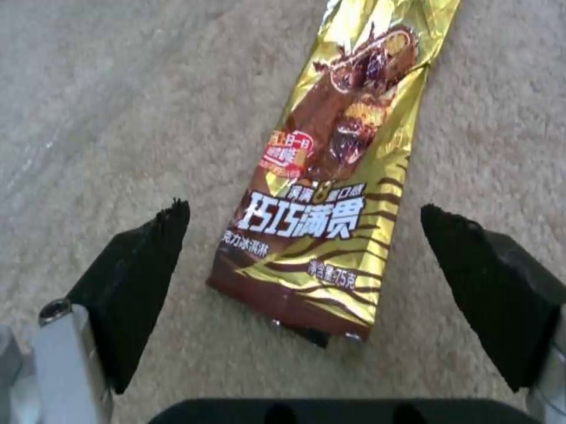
Q: What is the distance between the camera and point (x=473, y=257)?
A: About 0.092 meters
Q: Is point (x=111, y=126) nearer the camera than point (x=494, y=378), or is it the reverse?
A: Point (x=494, y=378)
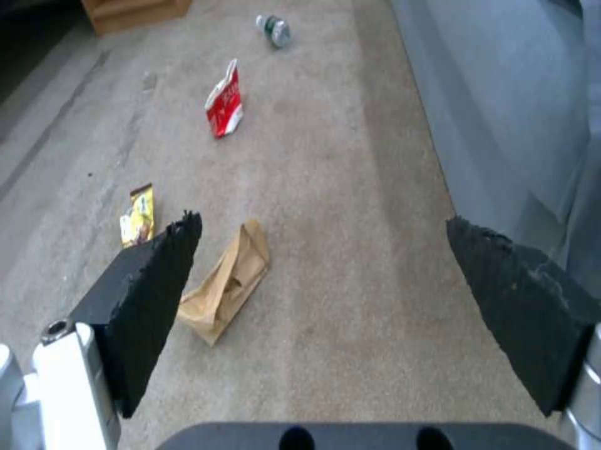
Q: What is the distance between the camera and point (x=393, y=402)?
A: About 0.391 meters
Q: Is point (x=19, y=248) nearer the camera than point (x=69, y=111), or is it the reverse?
A: Point (x=19, y=248)
